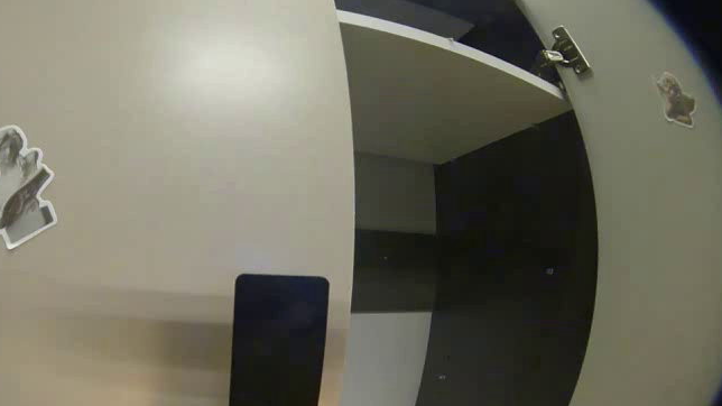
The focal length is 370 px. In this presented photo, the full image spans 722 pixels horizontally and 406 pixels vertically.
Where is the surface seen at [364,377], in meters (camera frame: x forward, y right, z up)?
(0.438, 0.021, -0.262)

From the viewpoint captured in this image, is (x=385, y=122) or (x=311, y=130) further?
(x=385, y=122)

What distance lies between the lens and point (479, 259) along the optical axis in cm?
42.0

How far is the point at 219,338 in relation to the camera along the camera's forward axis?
11.8cm

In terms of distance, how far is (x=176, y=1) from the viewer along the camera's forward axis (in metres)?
0.14

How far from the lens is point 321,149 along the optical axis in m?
0.15

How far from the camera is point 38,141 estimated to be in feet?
0.33

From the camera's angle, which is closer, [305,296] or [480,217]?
[305,296]

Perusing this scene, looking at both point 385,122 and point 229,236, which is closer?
point 229,236

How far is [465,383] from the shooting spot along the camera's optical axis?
1.261 feet

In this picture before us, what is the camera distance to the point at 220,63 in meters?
0.14

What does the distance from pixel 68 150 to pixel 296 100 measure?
10.0cm

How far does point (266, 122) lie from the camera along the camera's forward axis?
0.14 meters

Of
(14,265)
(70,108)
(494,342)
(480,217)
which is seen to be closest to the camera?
(14,265)

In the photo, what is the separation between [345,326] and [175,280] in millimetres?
72

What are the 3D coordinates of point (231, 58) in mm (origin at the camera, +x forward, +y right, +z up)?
(145, -52, 77)

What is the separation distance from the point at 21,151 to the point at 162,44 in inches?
3.30

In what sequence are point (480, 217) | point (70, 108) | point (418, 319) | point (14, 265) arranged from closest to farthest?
point (14, 265)
point (70, 108)
point (480, 217)
point (418, 319)

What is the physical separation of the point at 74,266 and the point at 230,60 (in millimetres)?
121

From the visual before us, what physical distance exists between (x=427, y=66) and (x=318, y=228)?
0.19 m

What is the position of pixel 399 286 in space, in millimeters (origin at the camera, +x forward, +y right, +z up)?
(476, 56, -124)

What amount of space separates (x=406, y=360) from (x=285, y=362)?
430mm

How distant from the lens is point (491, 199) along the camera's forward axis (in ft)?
1.35
